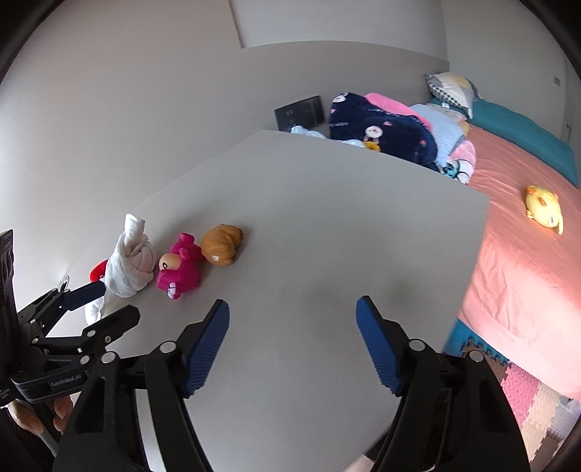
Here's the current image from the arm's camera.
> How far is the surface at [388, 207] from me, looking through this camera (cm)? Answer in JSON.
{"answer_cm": 22.7}
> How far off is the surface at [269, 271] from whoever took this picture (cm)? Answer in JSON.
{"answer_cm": 20.1}
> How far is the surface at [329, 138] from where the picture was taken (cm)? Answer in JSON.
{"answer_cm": 60.3}
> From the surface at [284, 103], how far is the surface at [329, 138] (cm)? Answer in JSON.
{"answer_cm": 18.1}
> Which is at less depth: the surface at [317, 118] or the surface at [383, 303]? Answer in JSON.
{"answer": "surface at [383, 303]"}
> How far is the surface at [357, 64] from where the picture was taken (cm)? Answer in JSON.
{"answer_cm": 56.7}
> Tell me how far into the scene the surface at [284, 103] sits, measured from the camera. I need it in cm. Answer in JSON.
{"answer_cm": 48.4}
